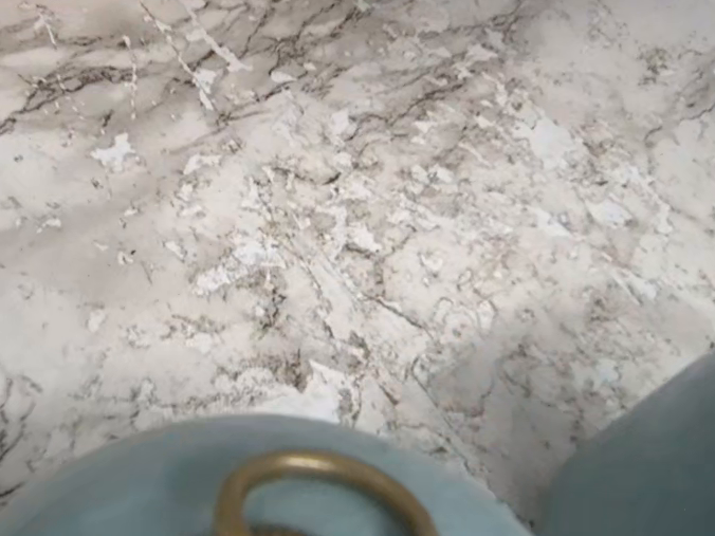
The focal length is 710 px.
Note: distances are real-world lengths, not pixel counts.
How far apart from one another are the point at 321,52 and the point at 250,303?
0.371ft

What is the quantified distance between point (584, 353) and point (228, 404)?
114 millimetres

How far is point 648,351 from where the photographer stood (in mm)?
245

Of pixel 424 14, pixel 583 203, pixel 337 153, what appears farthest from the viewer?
pixel 424 14

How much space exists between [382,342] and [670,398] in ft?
0.245

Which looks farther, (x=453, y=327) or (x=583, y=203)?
(x=583, y=203)

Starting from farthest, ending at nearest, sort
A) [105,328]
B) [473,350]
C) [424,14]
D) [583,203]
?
[424,14] > [583,203] > [473,350] > [105,328]

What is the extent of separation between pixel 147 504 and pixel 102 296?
122 mm

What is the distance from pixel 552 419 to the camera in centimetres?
21.9

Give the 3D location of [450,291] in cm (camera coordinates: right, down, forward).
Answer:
(2.7, 0.6, 23.2)

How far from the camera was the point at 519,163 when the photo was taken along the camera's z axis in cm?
27.5

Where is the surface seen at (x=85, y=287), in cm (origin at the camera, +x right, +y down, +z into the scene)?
(-7.6, 0.5, 18.9)

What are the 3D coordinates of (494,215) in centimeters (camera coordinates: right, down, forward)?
(4.5, -1.8, 25.6)

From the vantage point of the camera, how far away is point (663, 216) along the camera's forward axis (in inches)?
11.19

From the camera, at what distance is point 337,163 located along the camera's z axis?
0.246 meters

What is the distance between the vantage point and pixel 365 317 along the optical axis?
0.215 metres

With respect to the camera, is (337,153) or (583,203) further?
(583,203)

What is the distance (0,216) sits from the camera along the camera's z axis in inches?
7.55

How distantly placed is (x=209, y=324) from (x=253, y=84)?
96 millimetres

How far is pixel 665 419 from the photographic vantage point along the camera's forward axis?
16.2cm

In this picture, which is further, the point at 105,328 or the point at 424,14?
the point at 424,14

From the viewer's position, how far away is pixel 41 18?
23.7 centimetres

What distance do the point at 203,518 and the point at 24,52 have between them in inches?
7.91
